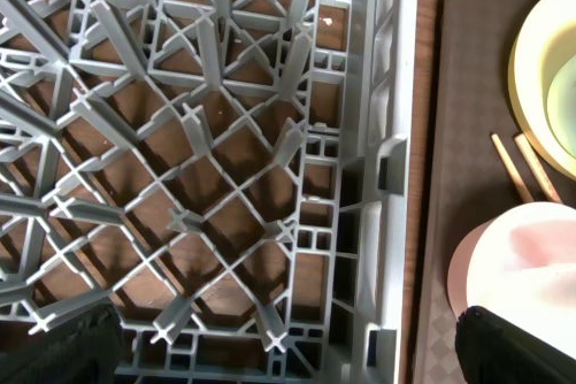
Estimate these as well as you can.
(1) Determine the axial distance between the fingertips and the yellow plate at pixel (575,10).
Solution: 11.2 inches
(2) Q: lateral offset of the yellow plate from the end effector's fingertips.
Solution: right by 9.8 inches
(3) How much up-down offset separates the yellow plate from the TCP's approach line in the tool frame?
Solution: up by 2.9 inches
